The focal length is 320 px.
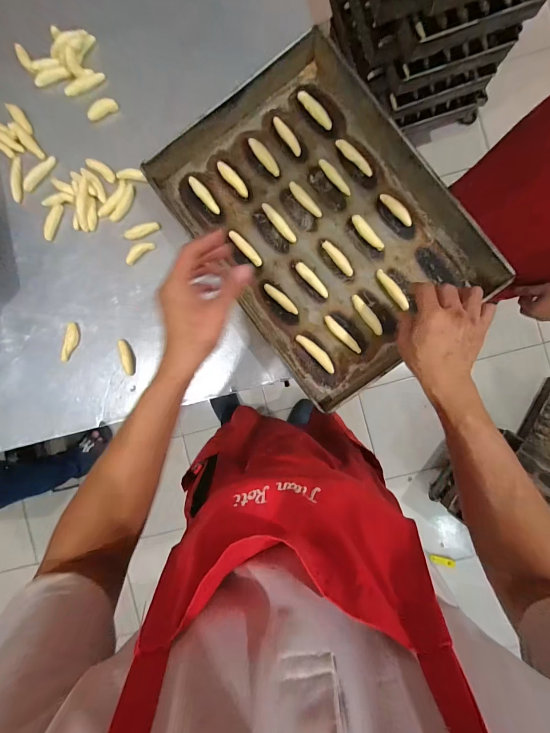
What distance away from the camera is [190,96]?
593 mm

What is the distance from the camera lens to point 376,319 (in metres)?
0.538

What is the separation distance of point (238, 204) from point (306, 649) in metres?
0.596

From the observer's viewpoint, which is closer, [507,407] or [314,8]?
[314,8]

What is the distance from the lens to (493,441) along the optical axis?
377mm

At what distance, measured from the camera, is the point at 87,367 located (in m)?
0.586

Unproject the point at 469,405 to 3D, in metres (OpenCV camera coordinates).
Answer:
(0.240, 0.048, 0.395)

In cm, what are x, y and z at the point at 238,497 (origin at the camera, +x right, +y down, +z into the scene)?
(-3.9, 14.0, 34.3)

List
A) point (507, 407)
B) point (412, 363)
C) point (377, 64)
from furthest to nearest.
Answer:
point (507, 407) → point (377, 64) → point (412, 363)

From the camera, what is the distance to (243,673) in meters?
0.181

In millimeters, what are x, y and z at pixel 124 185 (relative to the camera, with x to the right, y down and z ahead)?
(-270, -324, 575)

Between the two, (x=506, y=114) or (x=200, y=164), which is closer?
(x=200, y=164)

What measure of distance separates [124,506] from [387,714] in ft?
0.910

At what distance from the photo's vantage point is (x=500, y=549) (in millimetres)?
350

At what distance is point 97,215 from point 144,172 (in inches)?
5.16

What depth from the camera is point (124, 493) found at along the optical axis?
33.3 cm

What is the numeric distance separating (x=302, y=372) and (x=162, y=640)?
1.346 feet

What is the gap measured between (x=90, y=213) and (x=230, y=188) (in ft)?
0.833

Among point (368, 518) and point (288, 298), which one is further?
point (288, 298)

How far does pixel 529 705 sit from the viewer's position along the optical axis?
0.171m

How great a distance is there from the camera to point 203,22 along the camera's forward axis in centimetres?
56.5

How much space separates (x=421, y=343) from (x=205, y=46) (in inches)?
25.86

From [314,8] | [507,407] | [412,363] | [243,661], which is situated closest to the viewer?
[243,661]
